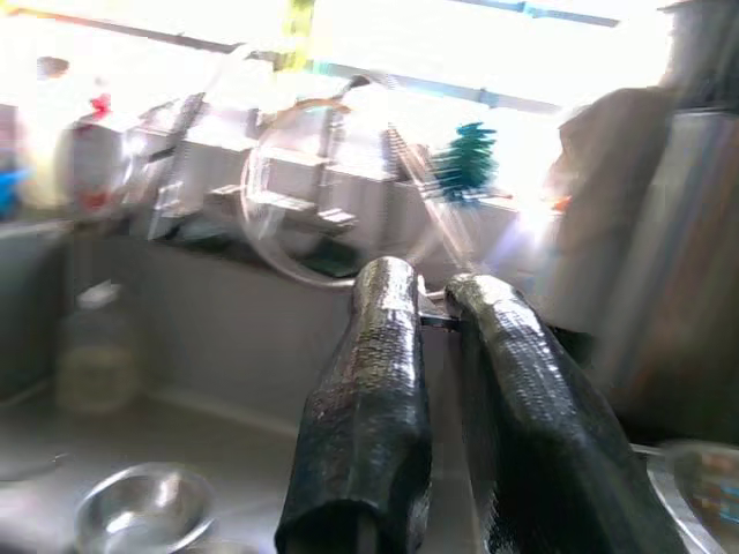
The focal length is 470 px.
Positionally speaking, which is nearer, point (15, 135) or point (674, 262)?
point (674, 262)

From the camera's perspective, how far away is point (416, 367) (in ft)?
0.207

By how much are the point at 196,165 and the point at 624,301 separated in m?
0.540

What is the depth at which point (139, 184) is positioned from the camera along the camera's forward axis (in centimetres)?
62.6

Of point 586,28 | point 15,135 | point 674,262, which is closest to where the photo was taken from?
point 674,262

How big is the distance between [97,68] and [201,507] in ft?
1.823

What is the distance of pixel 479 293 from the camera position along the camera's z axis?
8.4cm

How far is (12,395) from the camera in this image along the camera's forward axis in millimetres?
581

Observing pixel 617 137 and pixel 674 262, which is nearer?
pixel 674 262

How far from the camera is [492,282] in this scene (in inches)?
3.50

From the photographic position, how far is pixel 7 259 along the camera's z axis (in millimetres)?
529

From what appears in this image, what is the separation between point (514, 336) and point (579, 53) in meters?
0.620

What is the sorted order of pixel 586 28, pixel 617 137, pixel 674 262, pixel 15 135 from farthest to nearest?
pixel 15 135
pixel 586 28
pixel 617 137
pixel 674 262

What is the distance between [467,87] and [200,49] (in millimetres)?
379

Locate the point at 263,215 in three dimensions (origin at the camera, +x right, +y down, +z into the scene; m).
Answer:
(-0.132, -0.069, 0.582)

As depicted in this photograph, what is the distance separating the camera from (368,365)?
6.2 centimetres

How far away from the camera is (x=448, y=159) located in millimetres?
443

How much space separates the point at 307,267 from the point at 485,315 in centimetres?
51.6

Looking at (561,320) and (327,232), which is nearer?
(561,320)

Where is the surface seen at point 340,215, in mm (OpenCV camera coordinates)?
(-37, -70, 587)

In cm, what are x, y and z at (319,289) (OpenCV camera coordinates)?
(-6.2, 2.3, 57.7)

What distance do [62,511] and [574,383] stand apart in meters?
0.560

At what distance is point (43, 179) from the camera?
2.062ft
